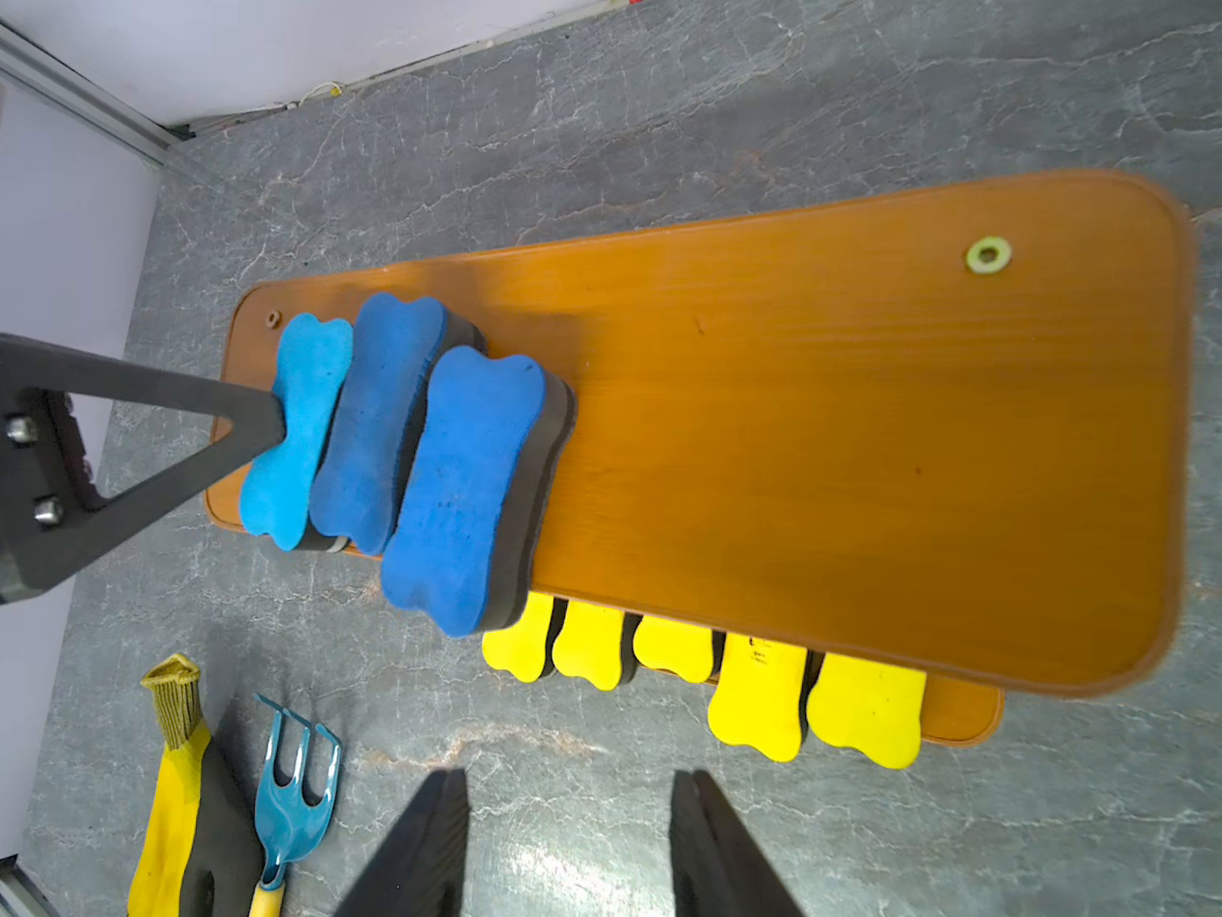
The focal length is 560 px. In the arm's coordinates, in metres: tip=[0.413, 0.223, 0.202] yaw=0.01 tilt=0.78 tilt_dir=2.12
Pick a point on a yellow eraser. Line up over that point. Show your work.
Yellow eraser: at (867, 697)
Where the gripper would land: (740, 686)
Offset right in the image ≈ 0.047 m
Offset up in the image ≈ 0.000 m
Image right, in the arm's axes = (cos(yaw), sin(yaw)) = (cos(0.01), sin(0.01)) = (1.000, 0.010)
Image up, in the arm's axes = (-sin(yaw), cos(yaw)) = (-0.010, 1.000)
Move = offset right × image right + offset up × image up = 0.047 × (1.000, 0.010) + 0.000 × (-0.010, 1.000) = (0.047, 0.000) m
Target = tip + move = (0.413, 0.223) + (0.047, 0.000) = (0.460, 0.223) m
Length of the move = √(0.047² + 0.000²) = 0.047 m
Lined up to begin with (within 0.02 m)? 0.047 ≥ 0.02, so no
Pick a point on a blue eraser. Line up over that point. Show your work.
Blue eraser: at (316, 346)
Where the gripper would land: (740, 686)
Offset right in the image ≈ -0.102 m
Offset up in the image ≈ 0.107 m
Image right, in the arm's axes = (cos(yaw), sin(yaw)) = (cos(0.01), sin(0.01)) = (1.000, 0.010)
Image up, in the arm's axes = (-sin(yaw), cos(yaw)) = (-0.010, 1.000)
Move = offset right × image right + offset up × image up = -0.102 × (1.000, 0.010) + 0.107 × (-0.010, 1.000) = (-0.103, 0.106) m
Target = tip + move = (0.413, 0.223) + (-0.103, 0.106) = (0.310, 0.329) m
Length of the move = √((-0.103)² + 0.106²) = 0.148 m
Lined up to begin with (within 0.02 m)? 0.148 ≥ 0.02, so no
